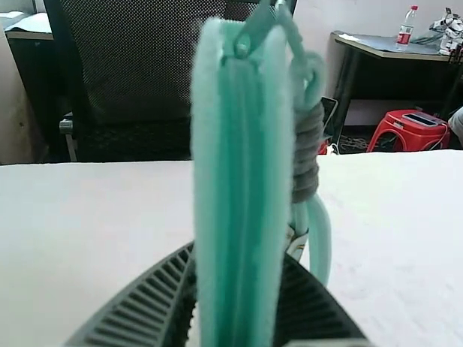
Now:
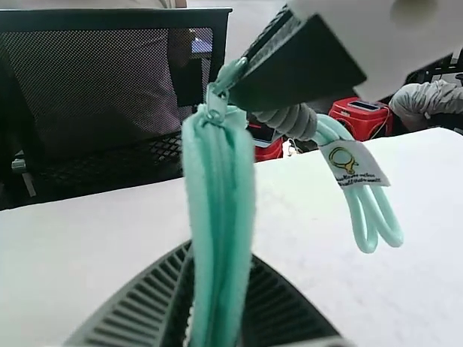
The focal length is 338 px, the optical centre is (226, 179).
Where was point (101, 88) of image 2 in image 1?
[155, 58]
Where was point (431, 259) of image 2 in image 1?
out of view
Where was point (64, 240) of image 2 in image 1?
[100, 203]
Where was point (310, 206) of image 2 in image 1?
[366, 208]
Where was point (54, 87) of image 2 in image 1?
[109, 51]
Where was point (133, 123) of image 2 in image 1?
[182, 99]
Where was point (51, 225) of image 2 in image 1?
[89, 185]
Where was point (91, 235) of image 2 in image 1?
[128, 202]
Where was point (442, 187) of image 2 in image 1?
out of view
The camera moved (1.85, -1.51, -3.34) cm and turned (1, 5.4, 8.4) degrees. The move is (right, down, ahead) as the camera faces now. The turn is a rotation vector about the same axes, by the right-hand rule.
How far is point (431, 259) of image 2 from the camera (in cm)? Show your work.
Match in image 1: out of view, so can't triangulate
Estimated depth ≈ 35.9 cm
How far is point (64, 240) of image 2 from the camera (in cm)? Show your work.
Match in image 1: (100, 203)
Lens distortion: small
Without the rotation = (100, 203) rotated by (-1, -5.4, -8.4) degrees = (68, 231)
Parallax in y = 231 - 240 = -9 px, too small to triangulate
Estimated depth ≈ 37.1 cm
